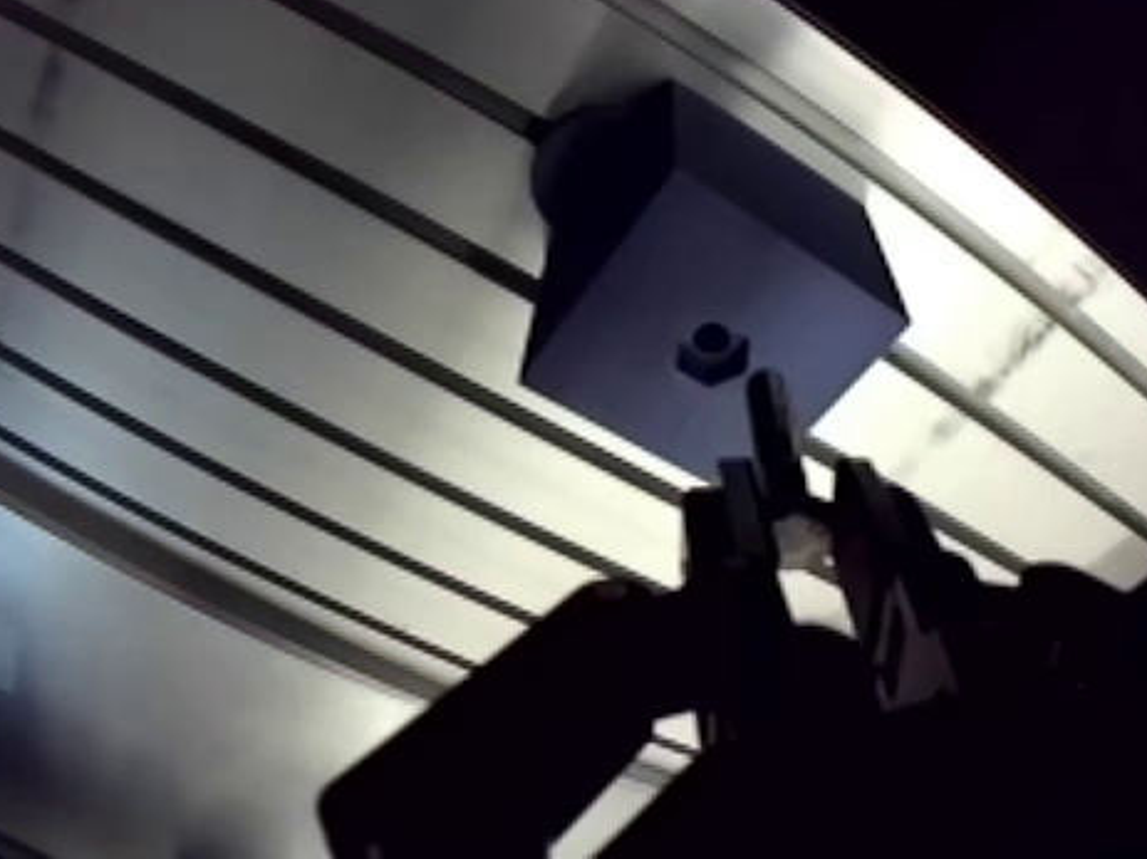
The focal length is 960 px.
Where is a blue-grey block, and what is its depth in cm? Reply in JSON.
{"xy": [709, 238], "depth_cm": 22.5}
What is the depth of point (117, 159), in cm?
28.9
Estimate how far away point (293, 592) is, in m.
0.42
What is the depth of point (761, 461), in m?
0.19
